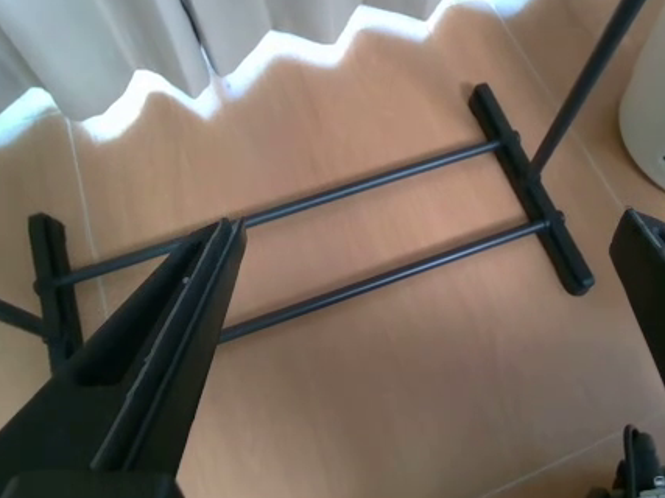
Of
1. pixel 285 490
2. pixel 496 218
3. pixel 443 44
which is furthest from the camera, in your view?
pixel 443 44

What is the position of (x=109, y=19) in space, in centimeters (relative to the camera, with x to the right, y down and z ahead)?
(-32.8, -34.2, 79.6)

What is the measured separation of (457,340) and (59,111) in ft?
2.56

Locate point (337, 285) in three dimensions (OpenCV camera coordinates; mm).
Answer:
(10, 56, 792)

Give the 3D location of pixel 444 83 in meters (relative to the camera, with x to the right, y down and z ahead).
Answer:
(0.210, -0.309, 0.930)

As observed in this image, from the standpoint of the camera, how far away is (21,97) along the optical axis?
87.8cm

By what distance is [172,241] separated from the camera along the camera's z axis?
0.82 m

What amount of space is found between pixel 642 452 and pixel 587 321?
0.982ft

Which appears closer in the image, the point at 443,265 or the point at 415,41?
the point at 443,265

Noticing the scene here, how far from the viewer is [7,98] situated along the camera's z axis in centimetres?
86.8

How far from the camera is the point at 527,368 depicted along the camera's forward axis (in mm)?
722

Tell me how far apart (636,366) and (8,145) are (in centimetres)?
108.0

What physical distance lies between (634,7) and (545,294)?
42.5 centimetres

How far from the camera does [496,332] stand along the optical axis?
74.5 cm

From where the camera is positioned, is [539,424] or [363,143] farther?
[363,143]

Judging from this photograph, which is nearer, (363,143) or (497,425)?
(497,425)

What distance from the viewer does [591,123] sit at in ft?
2.88

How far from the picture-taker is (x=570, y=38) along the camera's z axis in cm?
95.9

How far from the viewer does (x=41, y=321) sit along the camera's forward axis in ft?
2.37

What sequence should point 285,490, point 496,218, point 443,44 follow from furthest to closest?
point 443,44 > point 496,218 > point 285,490

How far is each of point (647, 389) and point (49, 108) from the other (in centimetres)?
108.8

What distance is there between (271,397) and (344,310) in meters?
0.16

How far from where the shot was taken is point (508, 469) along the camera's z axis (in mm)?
672
